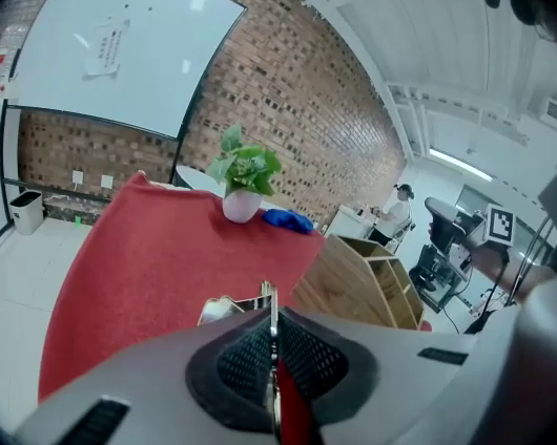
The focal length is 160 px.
- Checking: how far is point <200, 235> from my camera right now?
- 0.27 m
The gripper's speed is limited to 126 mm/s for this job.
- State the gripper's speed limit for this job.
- The gripper's speed limit is 126 mm/s.
- Can you see whether point <312, 173> or point <169, 154> is farther from the camera?
- point <312, 173>
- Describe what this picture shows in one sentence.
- A gripper holds a slim metallic item over a table with a red cloth, a potted plant, a blue cloth and a wooden organizer, in a room with a whiteboard and a tiled wall.
- How far does the red tablecloth seen at <152, 261> lie from the point of view of this shot?
- 0.18 m
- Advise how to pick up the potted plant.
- Grip the pot gently, not the leaves.
- camera to point <223, 93> distance pls
- 1.00 m
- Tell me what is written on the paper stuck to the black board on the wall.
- The board is white, not black, and the writing on its paper is too unclear to read.
